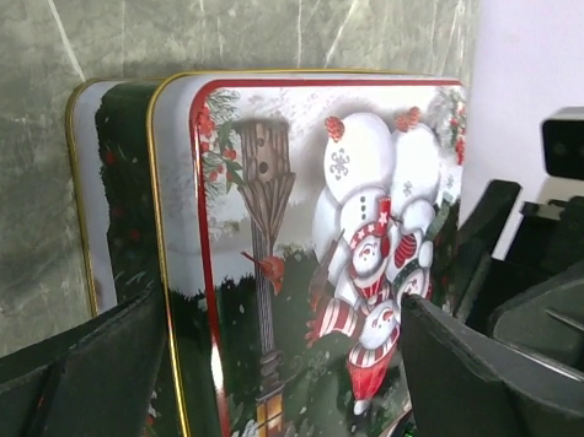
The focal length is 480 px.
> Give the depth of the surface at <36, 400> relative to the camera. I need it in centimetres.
7.6 centimetres from the camera.
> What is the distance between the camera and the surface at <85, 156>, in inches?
The surface at <85, 156> sits about 6.0 inches away.
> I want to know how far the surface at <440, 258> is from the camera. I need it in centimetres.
Close to 25.6 centimetres.
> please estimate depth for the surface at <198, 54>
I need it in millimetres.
Its depth is about 200 millimetres.
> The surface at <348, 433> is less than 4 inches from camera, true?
no
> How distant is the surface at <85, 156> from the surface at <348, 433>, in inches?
About 6.1 inches apart.
